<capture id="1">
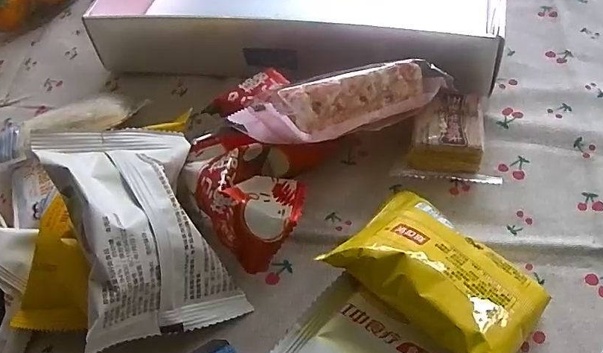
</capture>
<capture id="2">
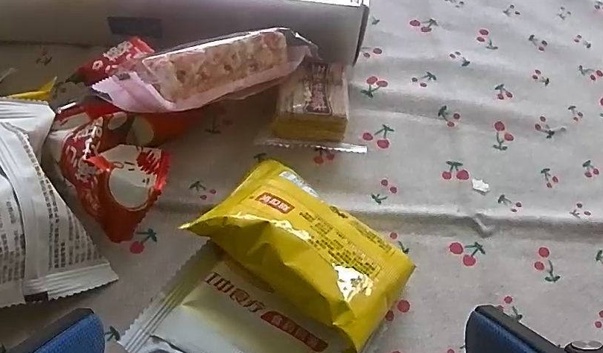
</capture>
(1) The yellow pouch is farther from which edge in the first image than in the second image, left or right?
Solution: left
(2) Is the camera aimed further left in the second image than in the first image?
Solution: no
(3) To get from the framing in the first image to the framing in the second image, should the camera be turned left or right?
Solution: right
